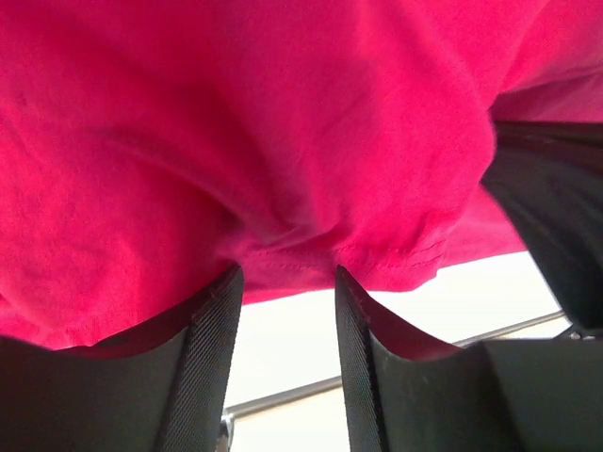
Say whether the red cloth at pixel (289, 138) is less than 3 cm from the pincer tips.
No.
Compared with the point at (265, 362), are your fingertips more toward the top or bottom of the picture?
Top.
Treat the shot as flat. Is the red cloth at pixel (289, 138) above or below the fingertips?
Above.
